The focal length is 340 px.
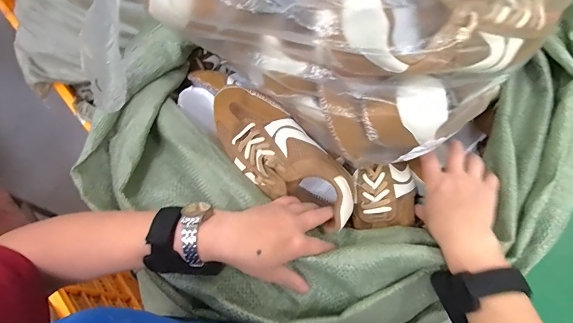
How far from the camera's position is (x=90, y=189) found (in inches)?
18.38

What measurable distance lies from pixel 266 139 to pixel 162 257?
0.595ft

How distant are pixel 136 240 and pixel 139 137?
18.4 cm

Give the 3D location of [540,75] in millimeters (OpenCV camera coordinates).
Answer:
(327, -111, 432)

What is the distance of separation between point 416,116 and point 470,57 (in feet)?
0.20

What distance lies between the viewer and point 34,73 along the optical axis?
0.75 meters

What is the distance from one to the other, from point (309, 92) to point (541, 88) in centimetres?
31.0

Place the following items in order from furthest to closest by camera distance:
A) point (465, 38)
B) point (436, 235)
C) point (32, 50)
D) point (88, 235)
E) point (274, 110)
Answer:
point (32, 50)
point (274, 110)
point (436, 235)
point (88, 235)
point (465, 38)

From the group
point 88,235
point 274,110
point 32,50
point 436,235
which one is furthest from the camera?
point 32,50

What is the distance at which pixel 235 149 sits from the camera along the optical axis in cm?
42.3

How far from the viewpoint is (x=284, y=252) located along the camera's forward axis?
1.096 ft

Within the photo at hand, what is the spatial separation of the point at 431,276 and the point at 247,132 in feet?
0.91

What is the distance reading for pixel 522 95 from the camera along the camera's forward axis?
1.519ft

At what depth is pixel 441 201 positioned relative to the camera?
0.38m

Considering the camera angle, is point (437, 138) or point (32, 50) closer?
point (437, 138)

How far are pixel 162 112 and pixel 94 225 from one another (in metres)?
0.20

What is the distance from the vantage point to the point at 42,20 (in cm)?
74.2

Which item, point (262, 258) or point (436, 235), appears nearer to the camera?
point (262, 258)

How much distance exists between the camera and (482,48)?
0.848 feet

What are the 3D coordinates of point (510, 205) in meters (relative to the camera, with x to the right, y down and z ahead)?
(0.249, 0.049, 0.373)

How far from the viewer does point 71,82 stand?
2.672 feet

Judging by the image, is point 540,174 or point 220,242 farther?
point 540,174

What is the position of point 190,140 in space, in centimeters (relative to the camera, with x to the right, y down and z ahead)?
(-12.3, -2.7, 43.1)
